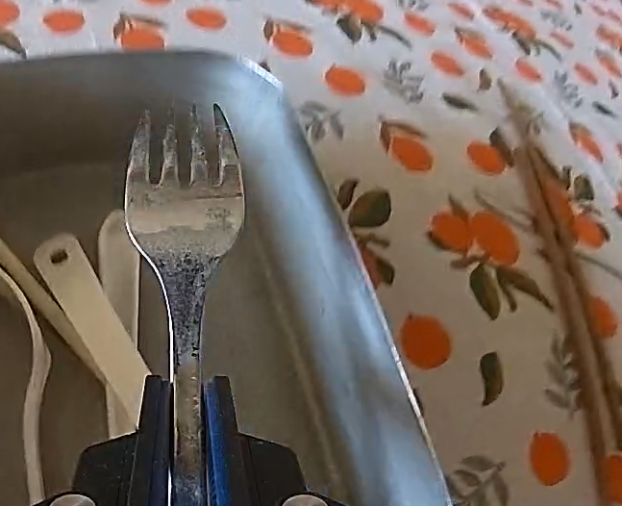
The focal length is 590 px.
Compare the depth of the metal tray at (93,94) and the metal fork at (182,210). Which is farther? Format: JSON Answer: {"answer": "metal tray"}
Seen from the camera, which is farther off, the surface at (373,12) or the surface at (87,302)? Format: JSON Answer: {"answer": "surface at (373,12)"}
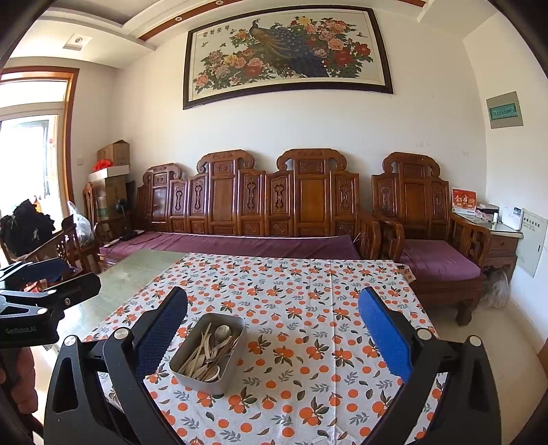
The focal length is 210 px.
Compare the depth of the surface at (434,206) and the surface at (169,87). Which is farther? Format: JSON Answer: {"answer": "surface at (169,87)"}
Seen from the camera, which is farther off, the surface at (347,250) or the surface at (168,219)? Format: JSON Answer: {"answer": "surface at (168,219)"}
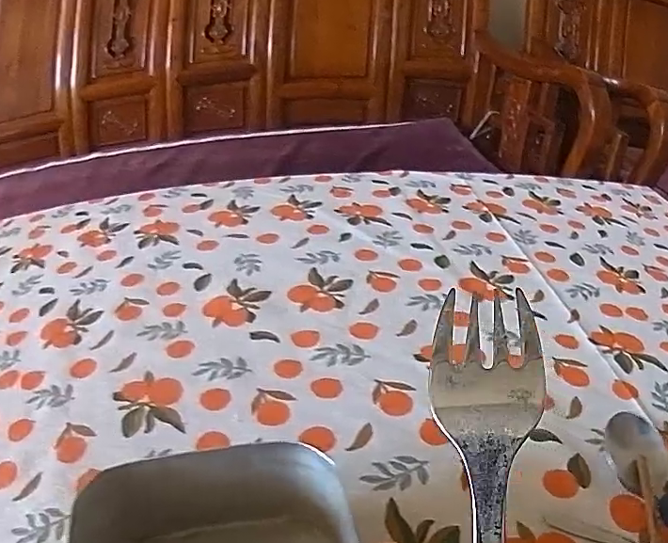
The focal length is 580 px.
Compare the depth of the grey metal tray at (107,542) and the steel fork at (488,448). Which is farther? Format: JSON Answer: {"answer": "grey metal tray"}
Seen from the camera, which is farther off, the surface at (579,459) or the surface at (469,51)? Format: JSON Answer: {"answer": "surface at (469,51)"}
